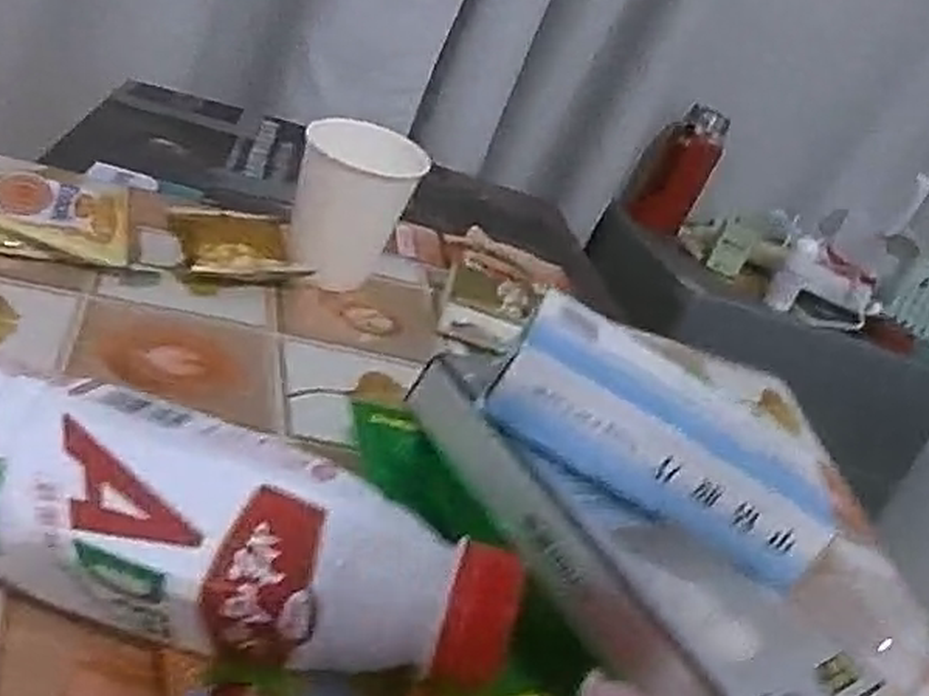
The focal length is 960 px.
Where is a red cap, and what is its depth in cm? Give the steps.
Position in the image: (481, 613)
Edge pixels: (459, 686), (497, 548)
Size in the image = sqrt((497 - 459)^2 + (686 - 548)^2) = 143 px
Actual size: about 3.8 cm
Depth = focal length * actual size / size in the image = 960 * 3.8 / 143 = 25.5 cm
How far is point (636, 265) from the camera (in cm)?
125.8
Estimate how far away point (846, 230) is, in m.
1.471
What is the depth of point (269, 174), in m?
0.817
